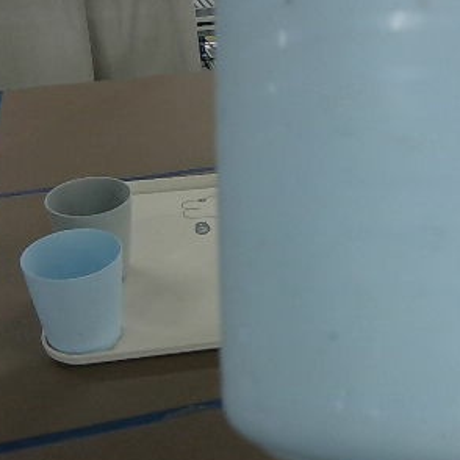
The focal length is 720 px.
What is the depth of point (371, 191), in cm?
10.5
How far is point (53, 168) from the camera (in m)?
0.910
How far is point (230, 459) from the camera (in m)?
0.488
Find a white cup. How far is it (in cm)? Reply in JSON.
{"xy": [77, 330], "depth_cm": 56.4}
